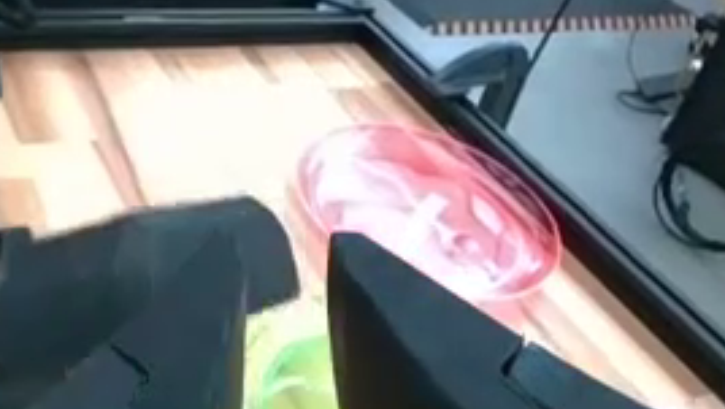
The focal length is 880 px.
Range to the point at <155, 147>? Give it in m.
0.500 m
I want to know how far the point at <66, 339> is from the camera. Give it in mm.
135 mm
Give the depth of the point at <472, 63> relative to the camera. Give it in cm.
63.2 cm
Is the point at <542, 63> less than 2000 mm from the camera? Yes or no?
no
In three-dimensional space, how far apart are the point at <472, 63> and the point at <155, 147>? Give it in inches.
9.7 in
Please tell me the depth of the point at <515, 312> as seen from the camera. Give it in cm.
48.9 cm
